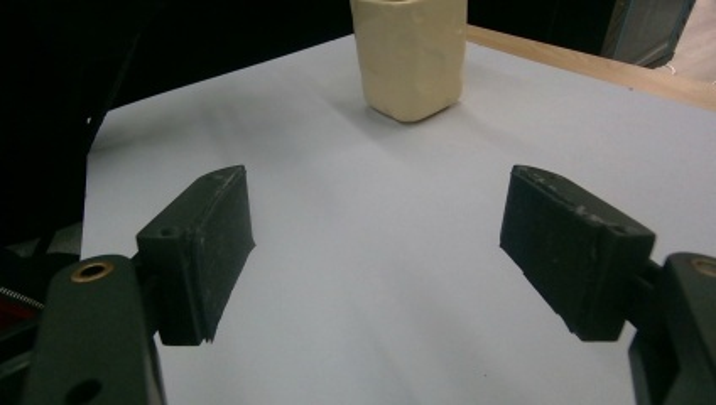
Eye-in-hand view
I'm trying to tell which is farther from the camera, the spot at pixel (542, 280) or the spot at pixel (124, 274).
spot at pixel (542, 280)
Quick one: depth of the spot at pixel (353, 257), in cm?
24.0
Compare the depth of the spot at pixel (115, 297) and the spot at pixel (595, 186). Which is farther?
spot at pixel (595, 186)
